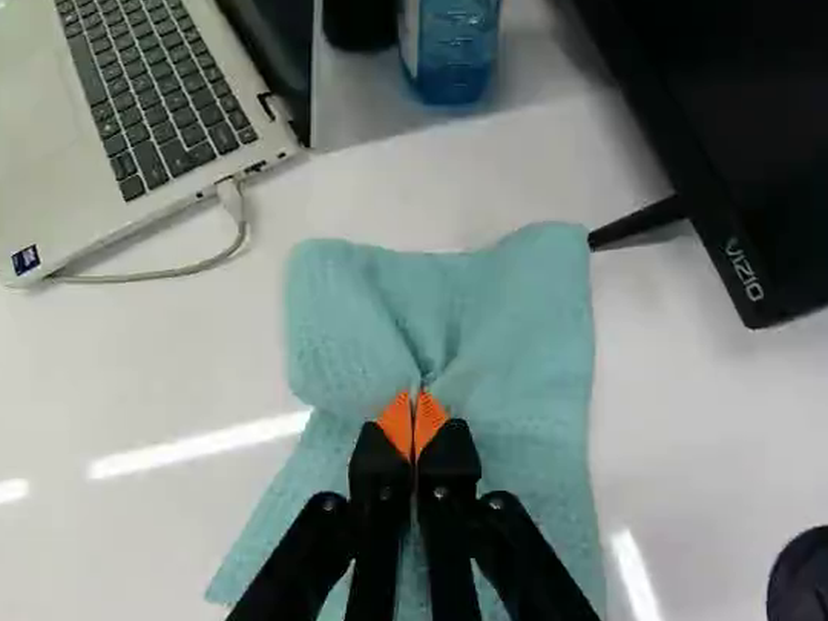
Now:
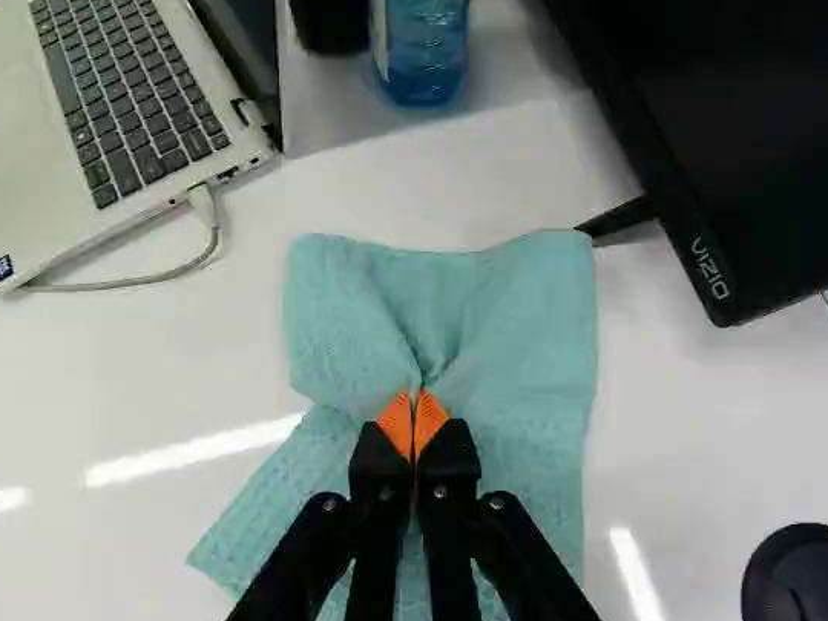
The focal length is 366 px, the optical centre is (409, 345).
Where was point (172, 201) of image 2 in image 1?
[199, 195]
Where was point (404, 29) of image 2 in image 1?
[434, 28]
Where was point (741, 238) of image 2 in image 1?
[779, 240]
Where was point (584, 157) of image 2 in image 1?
[611, 157]
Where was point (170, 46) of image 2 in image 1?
[197, 40]
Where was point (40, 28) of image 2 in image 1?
[65, 19]
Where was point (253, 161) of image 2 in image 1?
[280, 156]
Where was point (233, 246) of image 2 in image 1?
[259, 240]
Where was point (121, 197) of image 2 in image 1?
[148, 189]
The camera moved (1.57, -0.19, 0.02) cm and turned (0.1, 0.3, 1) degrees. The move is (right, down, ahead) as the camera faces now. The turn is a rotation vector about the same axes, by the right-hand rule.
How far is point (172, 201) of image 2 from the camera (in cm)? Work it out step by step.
In image 1: (199, 195)
Lens distortion: small
Without the rotation = (199, 195) rotated by (-0.1, -0.3, -1) degrees = (194, 199)
Shift in x = 194 - 172 = 22 px
Pixels from centre = 194 - 409 = -215 px
Depth = (focal length * move right - pixels from centre * move ahead) / shift = (366 * 1.57 - (-215) * 0.02) / 22 = (574.62 - (-4.3)) / 22 = 578.92 / 22 = 26.3 cm
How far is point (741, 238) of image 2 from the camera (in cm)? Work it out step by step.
In image 1: (779, 240)
Lens distortion: too large to triangulate
Depth by eye: about 15.9 cm
